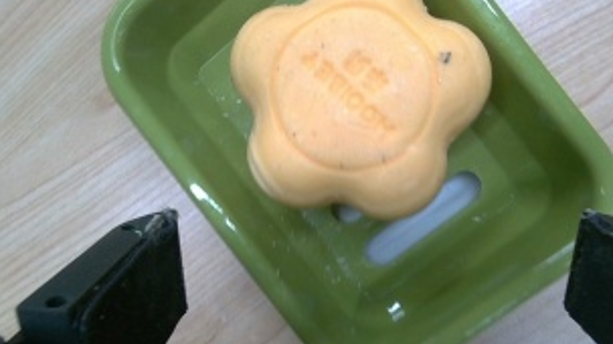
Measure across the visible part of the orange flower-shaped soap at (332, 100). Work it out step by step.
Real size ≈ 5.7 cm
Endpoints: (245, 100), (484, 100)
Size in pixels = 484 − 245 = 239 px
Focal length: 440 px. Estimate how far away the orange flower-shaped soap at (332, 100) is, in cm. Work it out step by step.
Distance from the camera = focal length × real size / size in pixels = 440 × 5.7 / 239 = 10.5 cm
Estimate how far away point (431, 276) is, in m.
0.136
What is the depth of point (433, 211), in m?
0.140
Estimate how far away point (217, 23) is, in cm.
13.0
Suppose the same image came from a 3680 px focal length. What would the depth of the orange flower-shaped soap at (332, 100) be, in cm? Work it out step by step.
Distance from the camera = focal length × real size / size in pixels = 3680 × 5.7 / 239 = 87.8 cm
